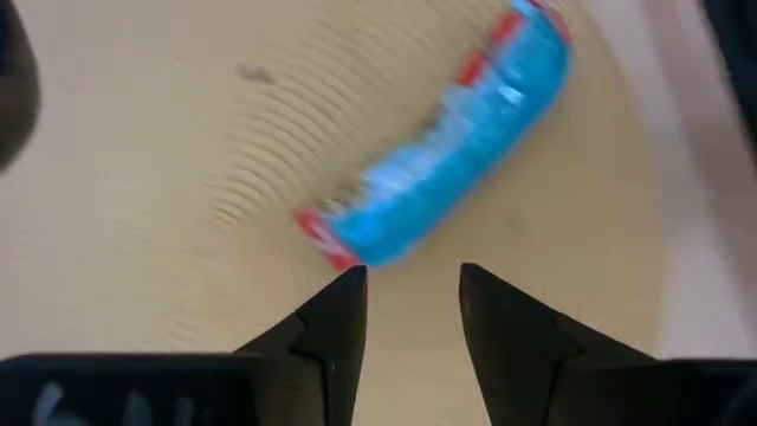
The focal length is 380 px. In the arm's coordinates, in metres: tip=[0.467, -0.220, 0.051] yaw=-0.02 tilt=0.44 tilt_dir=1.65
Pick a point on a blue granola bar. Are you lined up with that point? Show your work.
Blue granola bar: at (444, 167)
Going straight down, the gripper lands at: (412, 274)
Error right in the image: about 0.012 m
Error up in the image: about 0.039 m
Image right, in the arm's axes = (cos(yaw), sin(yaw)) = (cos(-0.02), sin(-0.02)) = (1.000, -0.020)
Image up, in the arm's axes = (-sin(yaw), cos(yaw)) = (0.020, 1.000)
Move = error right * image right + error up * image up = 0.012 * (1.000, -0.020) + 0.039 * (0.020, 1.000) = (0.013, 0.039) m
Target = tip + move = (0.467, -0.220) + (0.013, 0.039) = (0.480, -0.181) m
Length of the move = sqrt(0.013^2 + 0.039^2) = 0.041 m
Lined up (within 0.02 m)? 0.041 >= 0.02, so no
